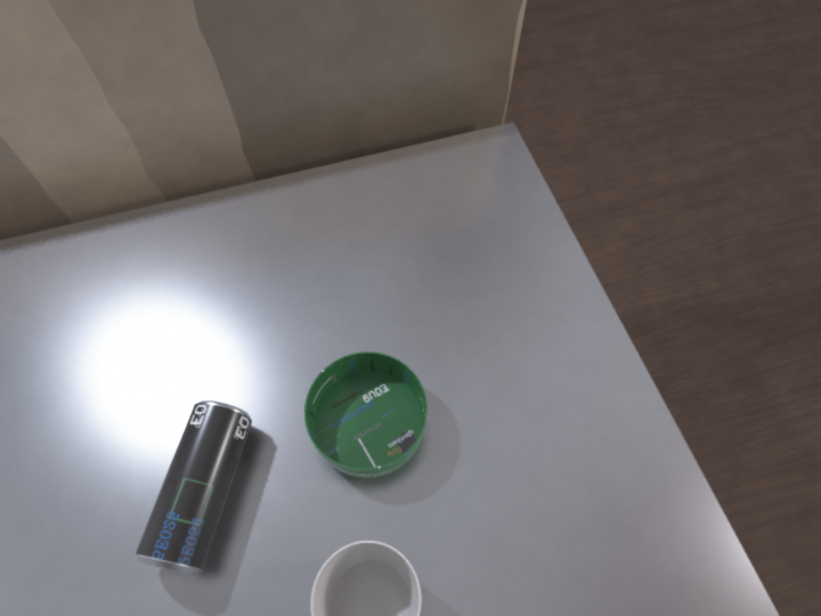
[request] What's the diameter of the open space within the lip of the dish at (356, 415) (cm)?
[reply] approximately 11 cm
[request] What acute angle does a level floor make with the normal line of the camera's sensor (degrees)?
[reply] approximately 62°
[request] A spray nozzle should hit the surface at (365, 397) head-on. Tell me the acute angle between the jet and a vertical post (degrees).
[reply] approximately 0°
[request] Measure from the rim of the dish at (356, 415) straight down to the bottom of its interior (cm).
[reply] approximately 4 cm
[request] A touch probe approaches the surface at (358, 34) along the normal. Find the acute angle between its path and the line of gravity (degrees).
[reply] approximately 90°
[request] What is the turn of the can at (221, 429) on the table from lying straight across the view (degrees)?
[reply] approximately 79°
